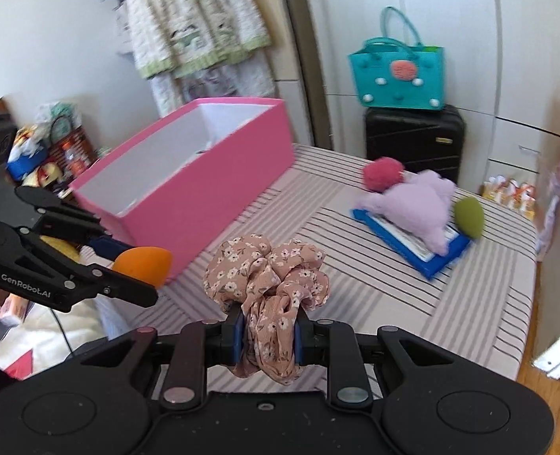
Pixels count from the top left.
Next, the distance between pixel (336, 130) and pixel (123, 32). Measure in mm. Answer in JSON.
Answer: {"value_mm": 1208}
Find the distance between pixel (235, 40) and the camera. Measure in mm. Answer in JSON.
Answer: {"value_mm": 1040}
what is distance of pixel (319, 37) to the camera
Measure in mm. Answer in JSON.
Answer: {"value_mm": 967}
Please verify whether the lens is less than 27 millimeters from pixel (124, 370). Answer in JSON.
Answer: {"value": false}
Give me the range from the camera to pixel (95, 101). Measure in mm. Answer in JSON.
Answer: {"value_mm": 1224}
